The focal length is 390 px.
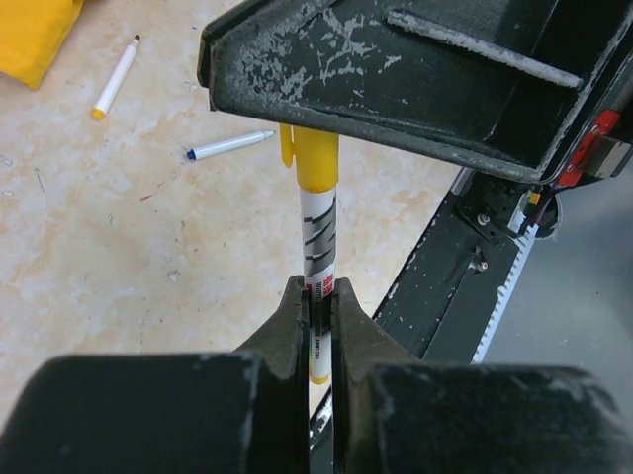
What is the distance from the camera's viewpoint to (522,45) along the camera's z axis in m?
0.090

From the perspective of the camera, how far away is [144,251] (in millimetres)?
304

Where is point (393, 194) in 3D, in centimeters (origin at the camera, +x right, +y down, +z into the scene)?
(7.6, -4.6, 41.1)

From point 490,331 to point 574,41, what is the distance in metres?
0.383

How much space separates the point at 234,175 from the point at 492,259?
0.299 metres

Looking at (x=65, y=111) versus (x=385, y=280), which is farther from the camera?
(x=385, y=280)

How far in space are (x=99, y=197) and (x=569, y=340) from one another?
525 millimetres

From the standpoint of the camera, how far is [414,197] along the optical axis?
0.422m

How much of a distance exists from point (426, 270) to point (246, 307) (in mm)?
192

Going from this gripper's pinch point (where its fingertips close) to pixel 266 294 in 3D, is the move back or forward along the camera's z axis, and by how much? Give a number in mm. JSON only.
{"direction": "forward", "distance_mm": 186}

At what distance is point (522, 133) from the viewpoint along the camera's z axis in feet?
0.309

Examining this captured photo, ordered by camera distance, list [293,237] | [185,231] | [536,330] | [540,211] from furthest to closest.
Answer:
[540,211], [536,330], [293,237], [185,231]

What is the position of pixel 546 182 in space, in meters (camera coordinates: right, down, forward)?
(0.055, -0.014, 0.094)

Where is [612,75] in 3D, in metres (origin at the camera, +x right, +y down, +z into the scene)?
(0.063, -0.035, 0.083)

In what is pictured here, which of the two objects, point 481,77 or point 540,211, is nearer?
point 481,77

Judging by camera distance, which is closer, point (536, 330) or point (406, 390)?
point (406, 390)

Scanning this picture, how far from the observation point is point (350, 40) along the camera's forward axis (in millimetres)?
73

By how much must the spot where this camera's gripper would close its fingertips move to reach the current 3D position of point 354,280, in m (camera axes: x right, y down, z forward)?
(0.031, 0.022, 0.222)

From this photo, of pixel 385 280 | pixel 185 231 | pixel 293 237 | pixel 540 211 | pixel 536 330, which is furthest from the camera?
pixel 540 211

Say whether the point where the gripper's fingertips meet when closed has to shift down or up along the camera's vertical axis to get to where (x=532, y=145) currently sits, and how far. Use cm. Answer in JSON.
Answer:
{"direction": "up", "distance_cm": 4.1}

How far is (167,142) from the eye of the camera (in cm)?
32.8

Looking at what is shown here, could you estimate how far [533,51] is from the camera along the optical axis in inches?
3.61

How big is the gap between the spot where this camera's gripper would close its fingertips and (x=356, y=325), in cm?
5.4

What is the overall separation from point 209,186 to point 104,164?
0.082m

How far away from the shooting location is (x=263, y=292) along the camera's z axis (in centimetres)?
33.4

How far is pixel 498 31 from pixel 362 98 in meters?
0.036

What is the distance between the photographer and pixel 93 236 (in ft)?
0.955
